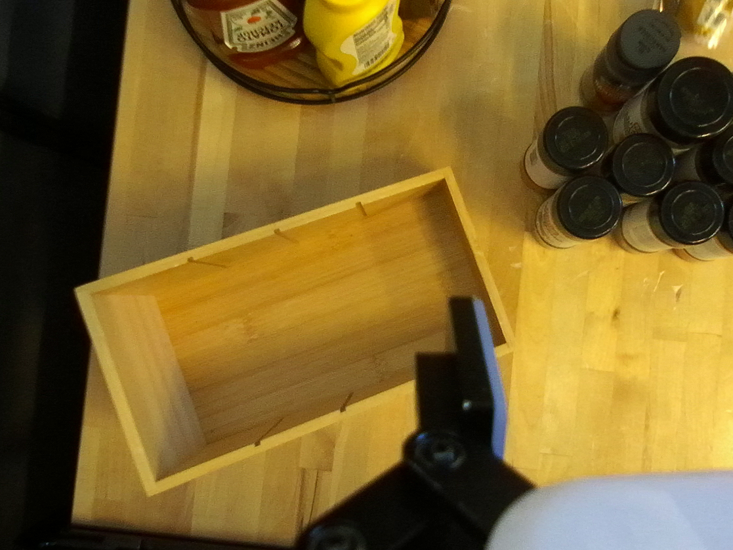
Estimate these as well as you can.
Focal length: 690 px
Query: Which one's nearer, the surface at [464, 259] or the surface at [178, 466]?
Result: surface at [178, 466]
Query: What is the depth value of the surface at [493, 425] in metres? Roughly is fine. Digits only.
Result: 0.11
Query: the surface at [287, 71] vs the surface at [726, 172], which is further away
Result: surface at [287, 71]
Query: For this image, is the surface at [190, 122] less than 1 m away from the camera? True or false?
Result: true
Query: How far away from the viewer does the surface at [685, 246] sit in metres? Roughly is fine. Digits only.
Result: 0.47
